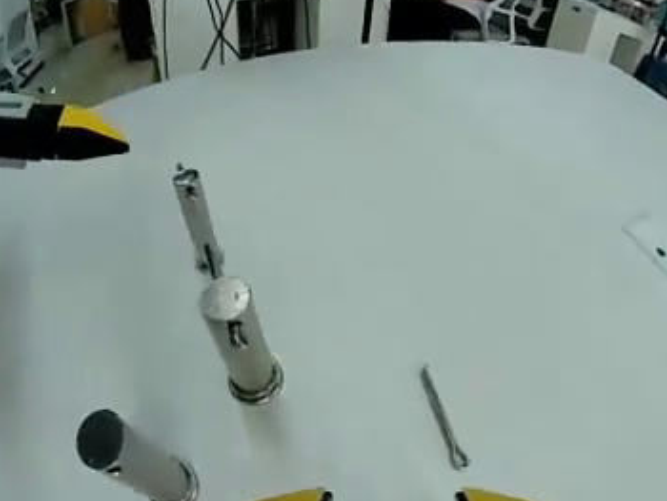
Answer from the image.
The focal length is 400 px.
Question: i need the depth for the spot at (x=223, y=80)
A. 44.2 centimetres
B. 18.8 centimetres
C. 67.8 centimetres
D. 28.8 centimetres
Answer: A.

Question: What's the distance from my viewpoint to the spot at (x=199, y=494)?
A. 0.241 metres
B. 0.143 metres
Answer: B.

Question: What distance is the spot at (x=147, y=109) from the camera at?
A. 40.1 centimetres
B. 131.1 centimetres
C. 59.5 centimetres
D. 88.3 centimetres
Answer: A.

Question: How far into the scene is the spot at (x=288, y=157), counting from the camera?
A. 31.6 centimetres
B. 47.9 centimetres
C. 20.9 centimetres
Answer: A.

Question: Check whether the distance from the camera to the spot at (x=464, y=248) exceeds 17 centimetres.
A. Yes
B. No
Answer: A.

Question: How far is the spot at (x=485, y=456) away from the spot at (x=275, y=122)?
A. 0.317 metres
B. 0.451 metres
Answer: A.

